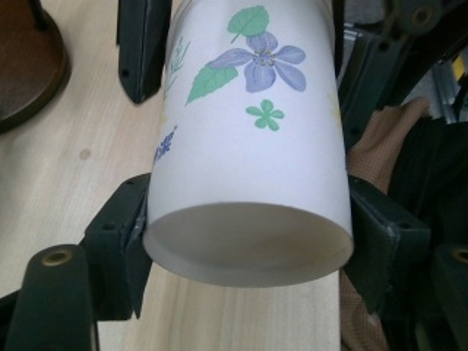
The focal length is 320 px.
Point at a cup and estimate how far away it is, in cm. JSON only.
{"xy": [249, 227], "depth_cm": 6.6}
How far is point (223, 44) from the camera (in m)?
0.077
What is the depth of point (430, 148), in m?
0.270
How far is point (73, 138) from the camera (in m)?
0.178
